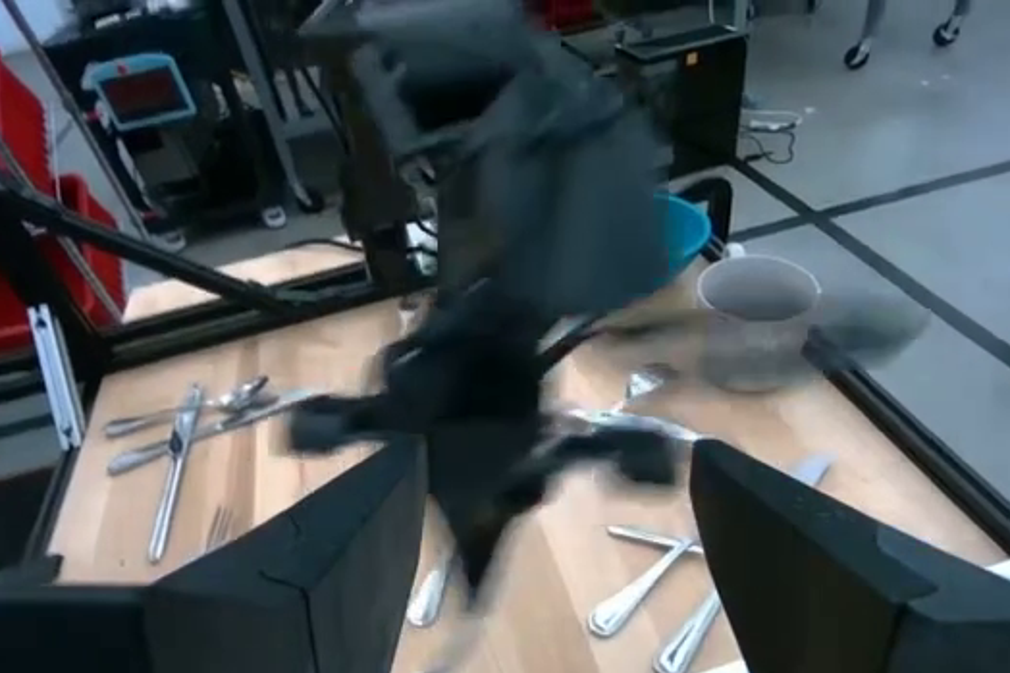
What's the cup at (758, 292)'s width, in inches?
Roughly 3.4in
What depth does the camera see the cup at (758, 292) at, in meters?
Roughly 0.587m
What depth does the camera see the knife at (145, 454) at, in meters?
Roughly 0.617m
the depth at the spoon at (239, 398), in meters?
Roughly 0.657m
